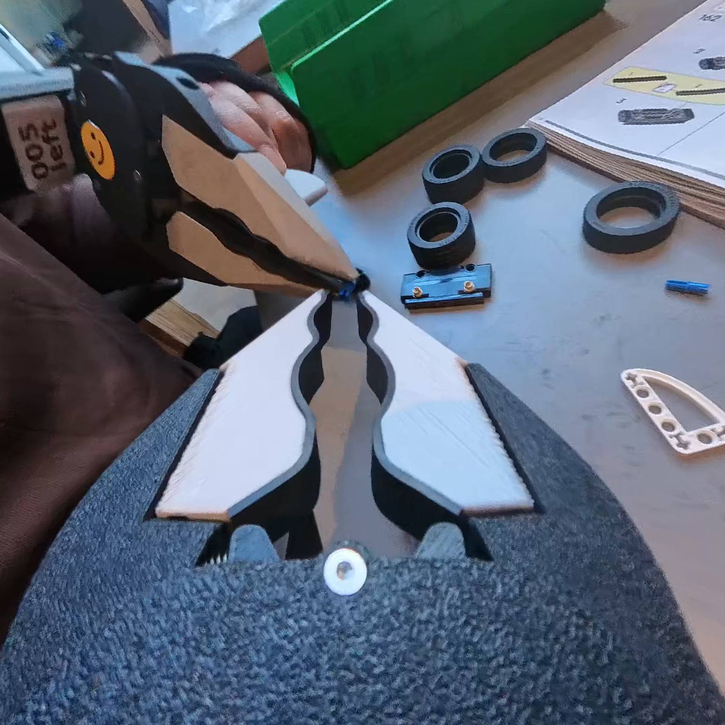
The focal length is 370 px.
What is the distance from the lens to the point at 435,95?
0.322 meters

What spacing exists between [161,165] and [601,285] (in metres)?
0.231

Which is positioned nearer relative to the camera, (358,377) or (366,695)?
(366,695)

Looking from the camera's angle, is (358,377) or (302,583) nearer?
(302,583)

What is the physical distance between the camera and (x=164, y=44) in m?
3.193

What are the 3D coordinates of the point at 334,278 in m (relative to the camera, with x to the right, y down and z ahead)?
(-0.012, -0.035, 0.151)

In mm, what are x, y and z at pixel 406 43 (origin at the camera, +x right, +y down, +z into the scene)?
(35, -256, 279)

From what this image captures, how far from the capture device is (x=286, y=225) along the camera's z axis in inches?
5.49

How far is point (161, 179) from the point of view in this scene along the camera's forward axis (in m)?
0.167

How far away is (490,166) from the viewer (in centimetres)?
26.1

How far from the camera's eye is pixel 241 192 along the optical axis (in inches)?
5.50

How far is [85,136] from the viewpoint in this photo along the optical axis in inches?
6.55

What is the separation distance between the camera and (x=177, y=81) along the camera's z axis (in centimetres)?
13.3

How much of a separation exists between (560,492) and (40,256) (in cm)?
38.9

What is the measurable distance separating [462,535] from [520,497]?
0.014 metres

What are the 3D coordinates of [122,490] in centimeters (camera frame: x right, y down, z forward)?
(-4.3, 2.2, 6.7)

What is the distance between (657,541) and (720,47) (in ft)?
1.003

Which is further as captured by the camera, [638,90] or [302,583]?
[638,90]

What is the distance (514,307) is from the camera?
0.219m

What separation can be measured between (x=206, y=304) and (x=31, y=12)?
17.961ft

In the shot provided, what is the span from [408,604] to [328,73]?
0.348 metres
